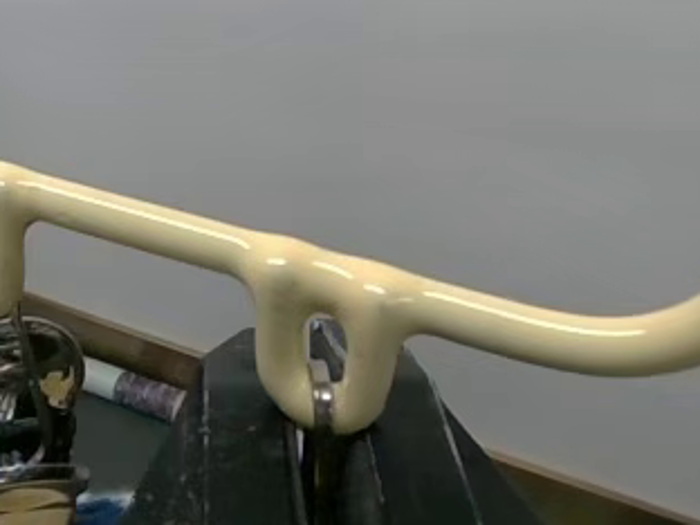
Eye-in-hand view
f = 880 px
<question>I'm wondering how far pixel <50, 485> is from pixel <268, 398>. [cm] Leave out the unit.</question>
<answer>3.7</answer>
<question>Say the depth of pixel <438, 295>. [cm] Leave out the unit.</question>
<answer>7.8</answer>
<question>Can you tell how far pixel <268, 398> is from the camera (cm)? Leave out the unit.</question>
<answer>8.0</answer>
